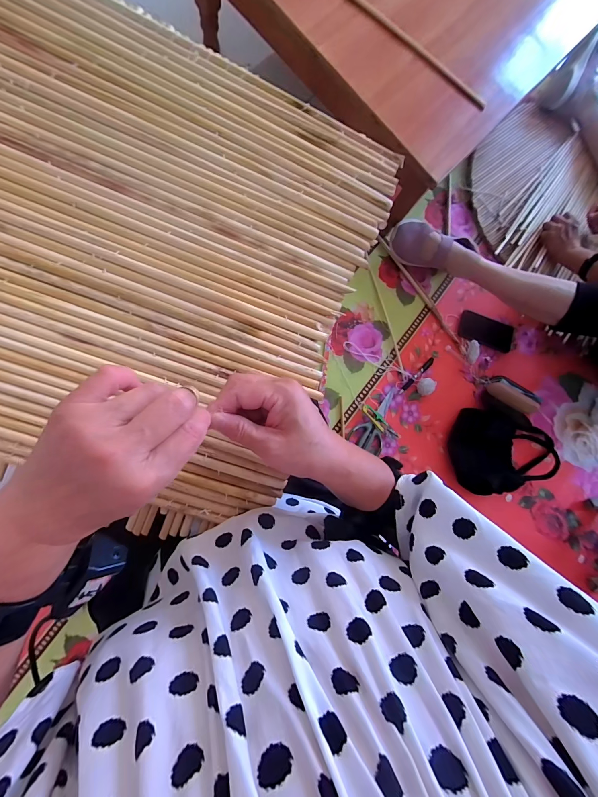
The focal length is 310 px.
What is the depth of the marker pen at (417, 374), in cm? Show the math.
Edge pixels: (400, 391), (434, 358)
True size parallel to the image plane: about 12.3 cm
Size in pixels = sqrt((434 - 400)^2 + (391 - 358)^2) = 47 px
Distance from the camera = focal length * true size / size in pixels = 310 * 12.3 / 47 = 81.1 cm
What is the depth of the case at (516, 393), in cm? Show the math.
Edge pixels: (485, 380), (538, 410)
True size parallel to the image plane: about 16.5 cm
Size in pixels = sqrt((538 - 485)^2 + (410 - 380)^2) = 61 px
Distance from the camera = focal length * true size / size in pixels = 310 * 16.5 / 61 = 83.9 cm
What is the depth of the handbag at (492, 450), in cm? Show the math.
Edge pixels: (447, 452), (557, 452)
True size parallel to the image plane: about 28.9 cm
Size in pixels = 557 - 447 = 110 px
Distance from the camera = focal length * true size / size in pixels = 310 * 28.9 / 110 = 81.4 cm
